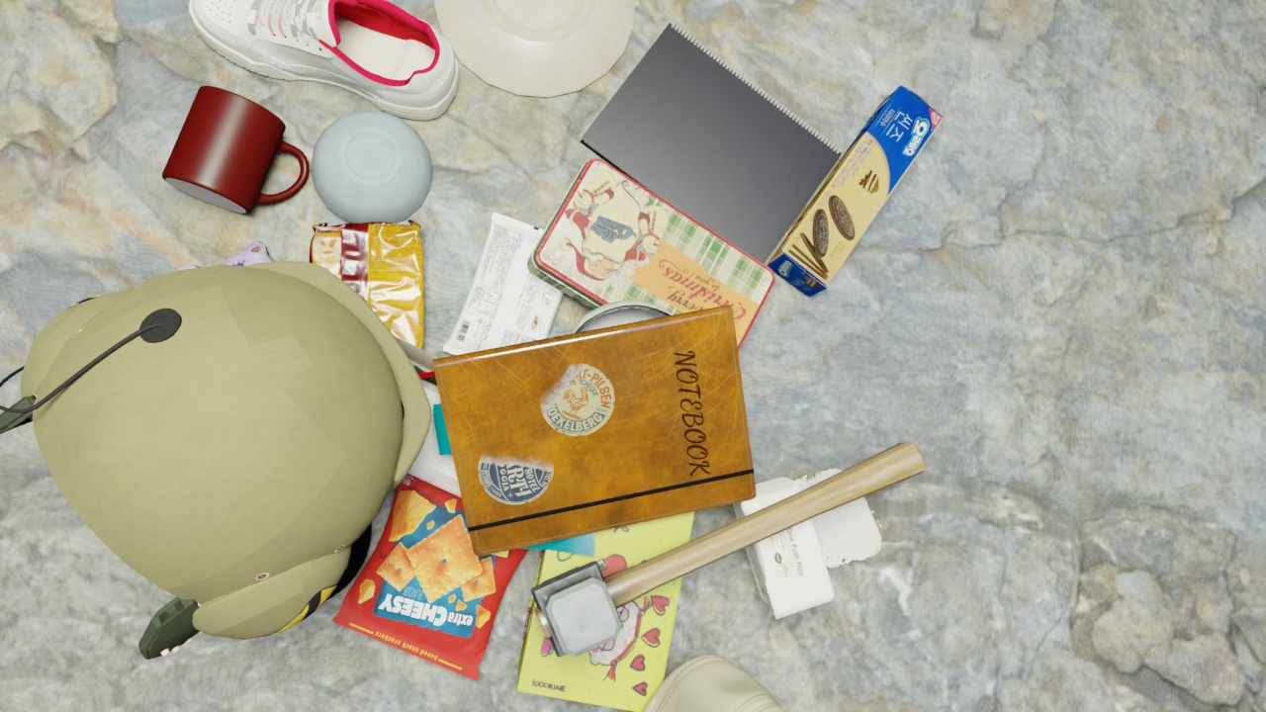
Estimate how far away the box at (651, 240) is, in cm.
81.0
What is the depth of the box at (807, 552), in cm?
79.1
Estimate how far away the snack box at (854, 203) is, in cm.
85.6
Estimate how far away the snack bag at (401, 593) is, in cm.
77.5
